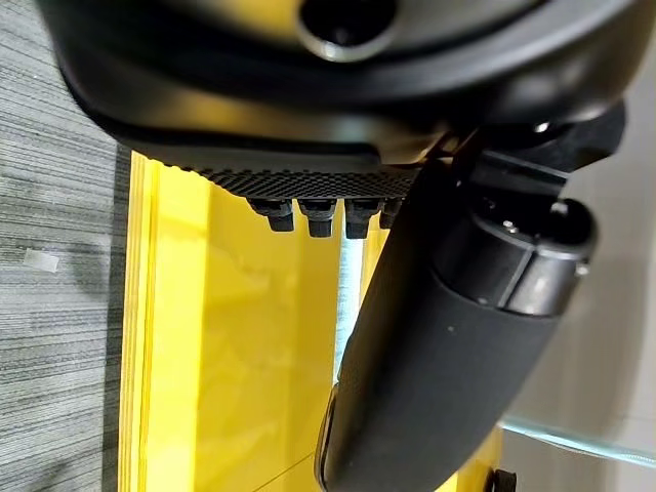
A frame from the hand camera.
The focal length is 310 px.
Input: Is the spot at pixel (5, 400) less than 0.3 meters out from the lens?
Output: No.
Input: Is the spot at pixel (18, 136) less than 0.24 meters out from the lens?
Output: No.
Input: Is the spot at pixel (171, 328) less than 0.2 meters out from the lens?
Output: No.
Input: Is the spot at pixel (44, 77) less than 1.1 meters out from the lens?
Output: Yes.
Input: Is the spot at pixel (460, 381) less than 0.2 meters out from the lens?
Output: Yes.
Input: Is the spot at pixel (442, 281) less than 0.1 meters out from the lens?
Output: Yes.
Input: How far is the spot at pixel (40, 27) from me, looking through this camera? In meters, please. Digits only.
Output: 0.479
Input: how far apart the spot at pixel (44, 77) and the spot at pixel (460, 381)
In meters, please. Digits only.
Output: 0.736
